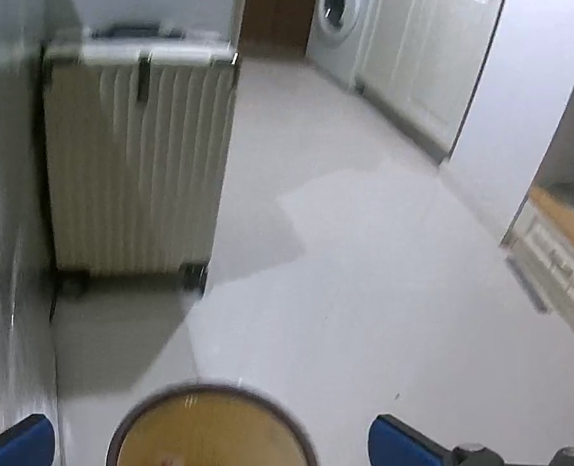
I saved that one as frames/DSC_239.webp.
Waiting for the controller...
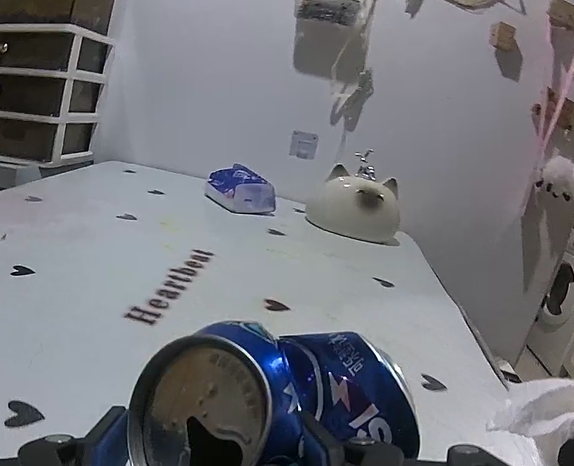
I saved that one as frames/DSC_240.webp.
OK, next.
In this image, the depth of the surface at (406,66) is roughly 1.0 m.
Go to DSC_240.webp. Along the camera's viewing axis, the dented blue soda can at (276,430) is 0.1 m out.
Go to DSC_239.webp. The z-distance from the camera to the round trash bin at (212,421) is 0.6 m.
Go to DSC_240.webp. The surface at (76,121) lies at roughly 0.9 m from the camera.
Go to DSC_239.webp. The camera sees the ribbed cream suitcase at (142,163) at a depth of 0.8 m.
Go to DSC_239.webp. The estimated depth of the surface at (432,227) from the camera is 1.6 m.
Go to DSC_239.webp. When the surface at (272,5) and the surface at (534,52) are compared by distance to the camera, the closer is the surface at (534,52).
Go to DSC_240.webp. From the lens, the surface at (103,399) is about 0.3 m away.
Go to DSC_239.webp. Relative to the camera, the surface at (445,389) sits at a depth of 1.0 m.
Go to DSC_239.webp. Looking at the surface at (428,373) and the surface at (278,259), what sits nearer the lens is the surface at (428,373).
